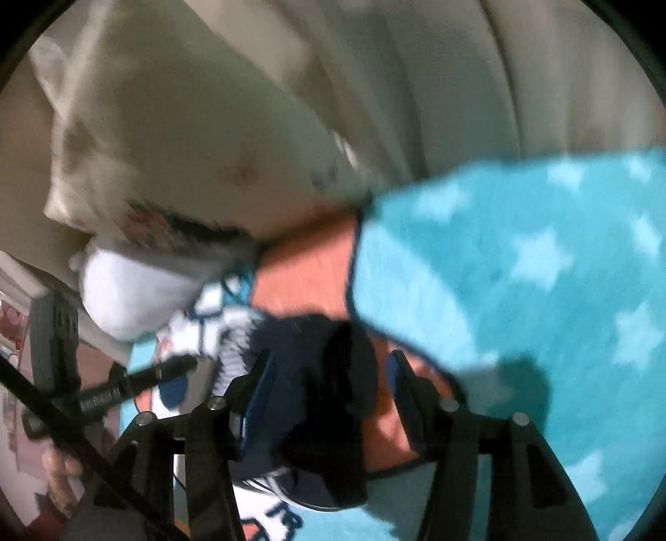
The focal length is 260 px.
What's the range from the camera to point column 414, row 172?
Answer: approximately 23.8 cm
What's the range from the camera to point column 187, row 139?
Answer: approximately 13.6 cm
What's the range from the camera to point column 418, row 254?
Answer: approximately 20.1 cm
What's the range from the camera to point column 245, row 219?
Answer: approximately 23.5 cm
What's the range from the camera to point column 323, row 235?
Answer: approximately 27.0 cm
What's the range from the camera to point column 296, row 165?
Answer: approximately 18.8 cm
